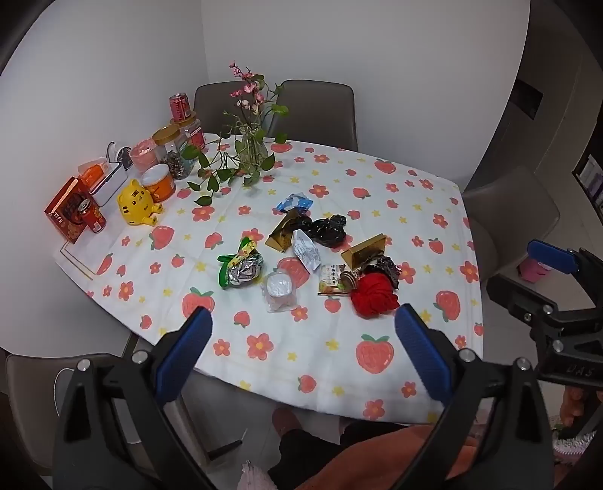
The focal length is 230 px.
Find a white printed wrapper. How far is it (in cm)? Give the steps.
Position in the image: (306, 251)
Edge pixels: (292, 233), (318, 266)
Apparent span = √((318 − 292)² + (266 − 233)²) = 42 px
Actual span ≈ 9.3 cm
Distance = focal length × actual span / apparent span = 230 × 9.3 / 42 = 50.9 cm
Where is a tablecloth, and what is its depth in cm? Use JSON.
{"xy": [376, 211], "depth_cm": 61.7}
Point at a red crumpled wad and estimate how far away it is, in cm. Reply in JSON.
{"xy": [374, 295], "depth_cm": 40.1}
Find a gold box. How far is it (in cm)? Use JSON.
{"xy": [363, 251], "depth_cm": 49.3}
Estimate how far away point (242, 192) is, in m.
0.649
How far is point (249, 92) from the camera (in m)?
0.561
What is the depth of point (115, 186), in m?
0.658
